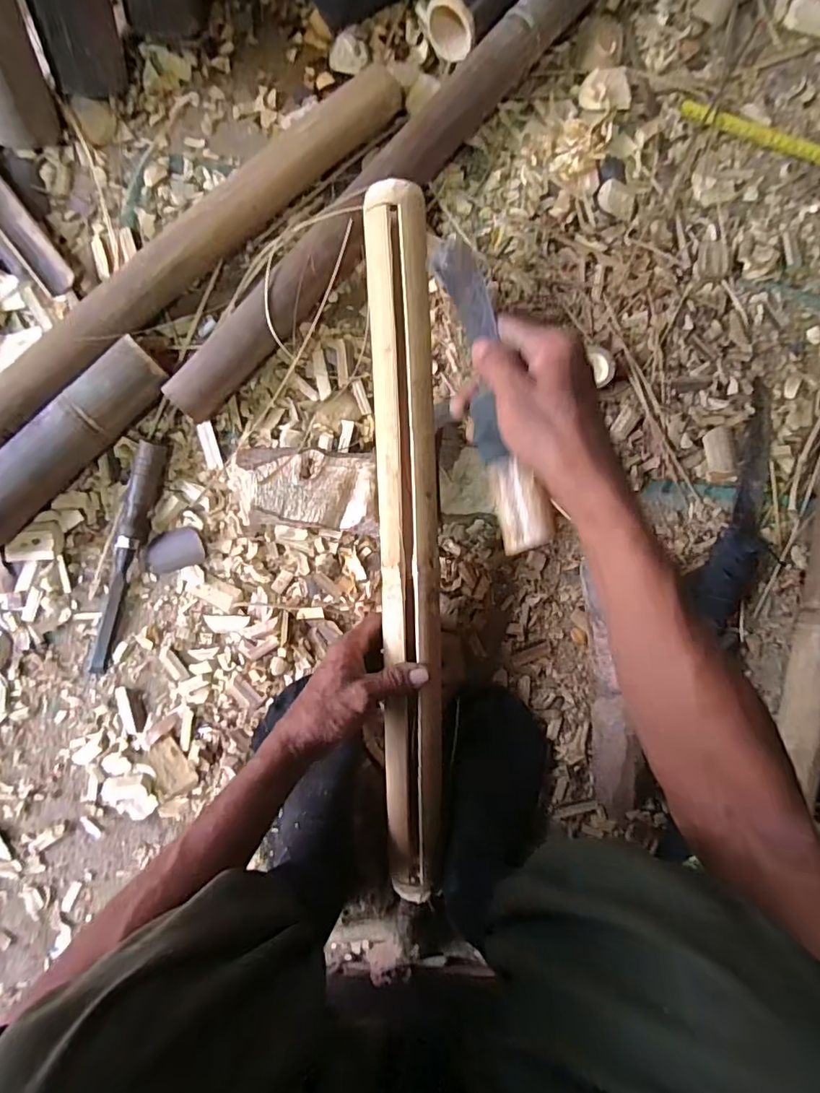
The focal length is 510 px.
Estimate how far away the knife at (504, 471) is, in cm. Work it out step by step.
Opposite edges: (446, 239), (534, 550)
True size across the line of sight ≈ 22.9 cm
Apparent size = √((534 − 446)² + (550 − 239)²) = 323 px
Distance = focal length × true size ÷ apparent size = 510 × 22.9 ÷ 323 = 36.2 cm
